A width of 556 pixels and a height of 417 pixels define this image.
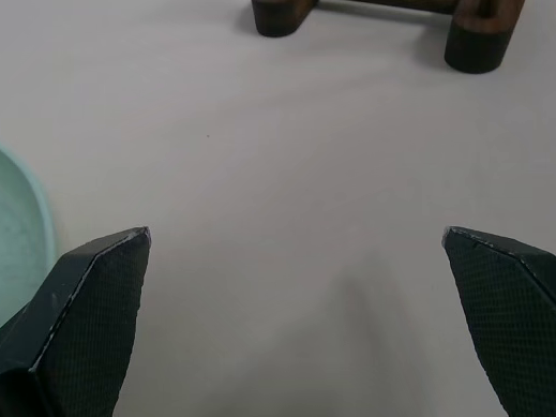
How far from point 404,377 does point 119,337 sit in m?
0.076

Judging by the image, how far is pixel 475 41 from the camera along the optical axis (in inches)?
6.85

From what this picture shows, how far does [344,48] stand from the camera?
0.664 feet

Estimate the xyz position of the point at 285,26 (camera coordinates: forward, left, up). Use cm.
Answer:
(21.0, -0.4, 9.1)

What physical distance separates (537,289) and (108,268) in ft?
0.244

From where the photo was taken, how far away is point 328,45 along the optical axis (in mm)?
206

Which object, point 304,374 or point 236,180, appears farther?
point 236,180

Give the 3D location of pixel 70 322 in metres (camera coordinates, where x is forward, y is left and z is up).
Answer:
(0.062, 0.031, -0.017)

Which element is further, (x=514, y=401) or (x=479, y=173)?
(x=479, y=173)

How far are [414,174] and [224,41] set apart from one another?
0.408ft

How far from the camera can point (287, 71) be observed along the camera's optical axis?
0.650 feet

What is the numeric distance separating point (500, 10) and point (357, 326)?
14.4cm

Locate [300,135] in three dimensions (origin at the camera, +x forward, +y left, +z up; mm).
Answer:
(173, -9, 30)

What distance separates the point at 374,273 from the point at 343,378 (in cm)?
3.4

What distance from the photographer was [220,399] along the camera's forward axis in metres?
0.112

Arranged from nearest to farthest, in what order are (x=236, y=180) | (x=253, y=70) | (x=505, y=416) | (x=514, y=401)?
(x=514, y=401)
(x=505, y=416)
(x=236, y=180)
(x=253, y=70)

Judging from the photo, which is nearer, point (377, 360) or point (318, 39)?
point (377, 360)

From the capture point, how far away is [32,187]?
142mm

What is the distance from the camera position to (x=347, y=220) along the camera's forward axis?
14.7cm

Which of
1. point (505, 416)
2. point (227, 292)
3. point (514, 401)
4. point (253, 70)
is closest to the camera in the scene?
point (514, 401)

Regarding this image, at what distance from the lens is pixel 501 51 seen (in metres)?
0.177

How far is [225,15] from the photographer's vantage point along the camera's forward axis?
23.1cm
